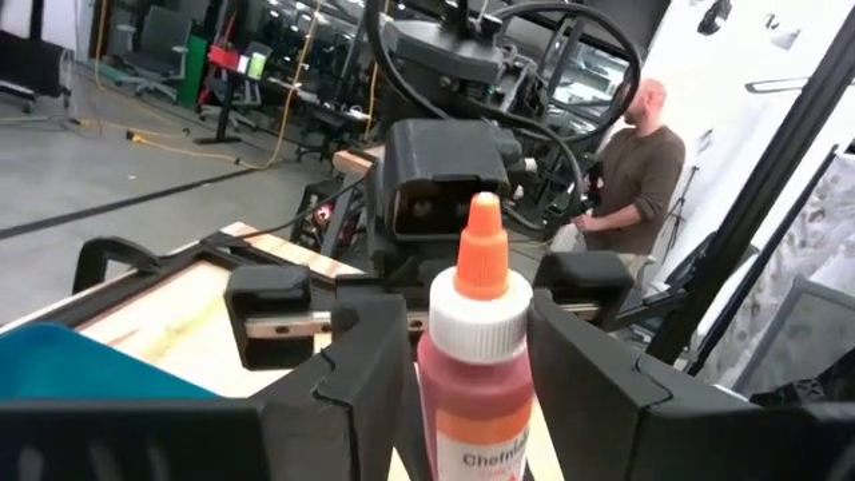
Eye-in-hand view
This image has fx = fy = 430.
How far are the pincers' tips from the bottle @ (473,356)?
1.1 centimeters
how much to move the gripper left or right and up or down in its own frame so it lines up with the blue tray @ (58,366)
left by 33.5 centimeters, down by 17.2 centimeters
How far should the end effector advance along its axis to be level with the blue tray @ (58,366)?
21.6 centimeters
